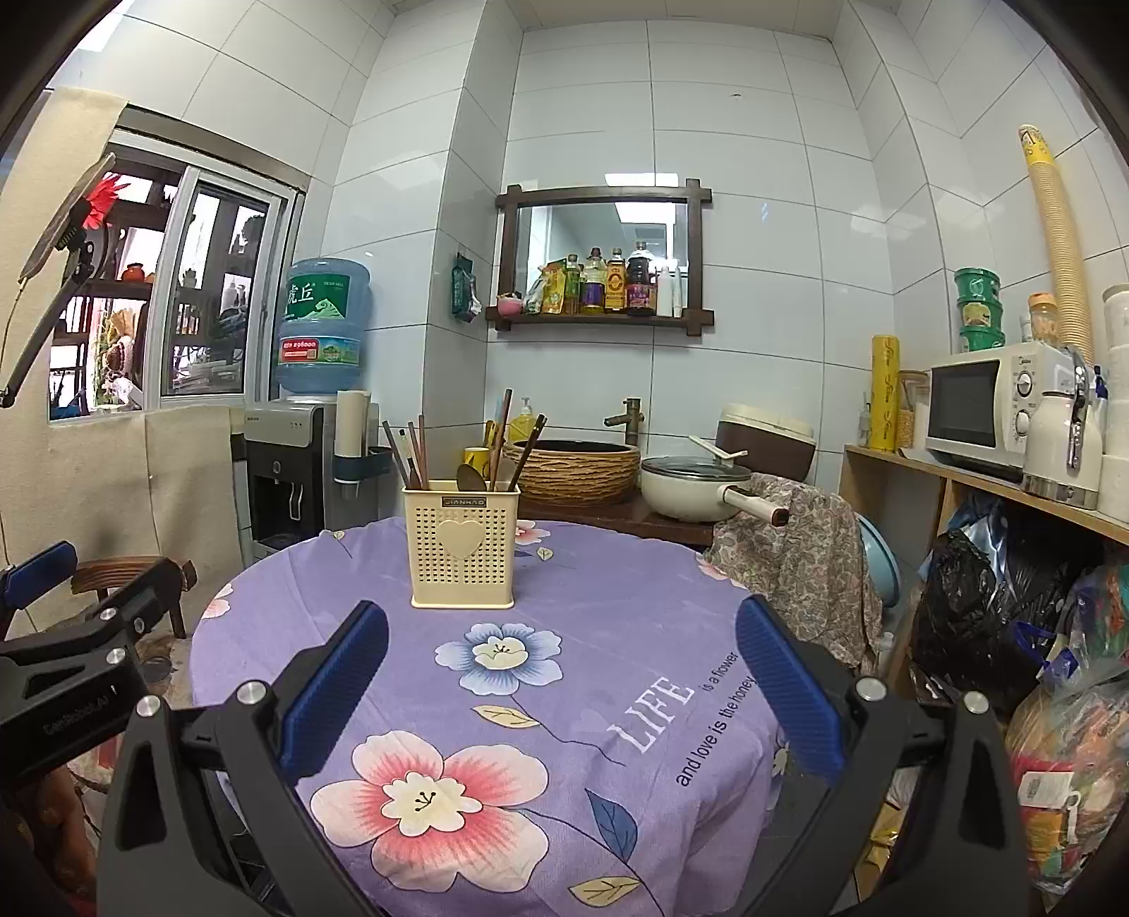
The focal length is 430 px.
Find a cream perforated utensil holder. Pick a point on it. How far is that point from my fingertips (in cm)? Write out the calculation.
Where the fingertips would meet: pixel (567, 597), depth: about 12.9 cm
Cream perforated utensil holder: pixel (460, 533), depth: about 50.2 cm
Forward = object depth - fingertip depth = 50.2 - 12.9 = 37.3 cm
Right of the fingertips: about -12.4 cm
Down from the fingertips: about 3.0 cm
Distance = sqrt(forward^2 + right^2 + down^2) = sqrt(37.3^2 + (-12.4)^2 + 3.0^2) = 39.4 cm
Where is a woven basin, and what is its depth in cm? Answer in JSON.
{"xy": [566, 472], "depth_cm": 104.8}
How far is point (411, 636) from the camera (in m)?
0.440
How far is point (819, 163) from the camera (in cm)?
106.6
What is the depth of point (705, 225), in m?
1.240
